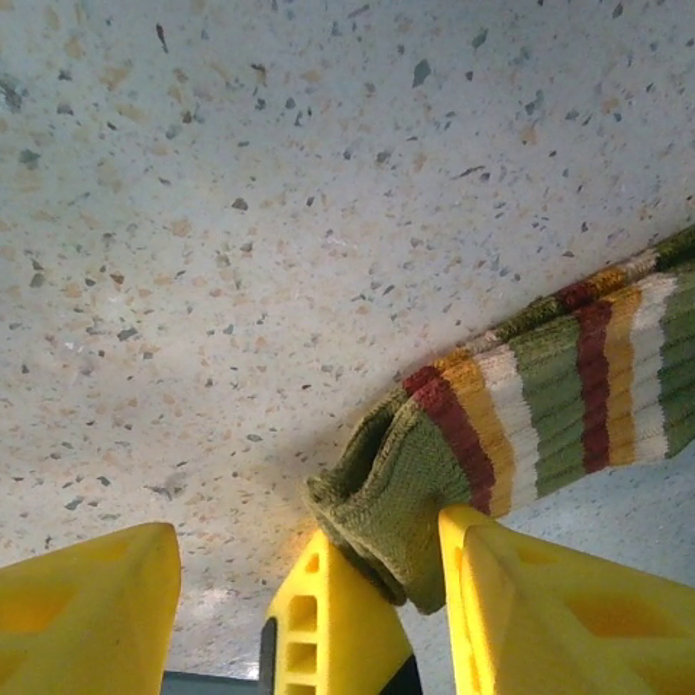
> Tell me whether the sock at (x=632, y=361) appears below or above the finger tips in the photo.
above
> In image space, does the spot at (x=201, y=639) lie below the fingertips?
yes
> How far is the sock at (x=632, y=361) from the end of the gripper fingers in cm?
12.0 centimetres
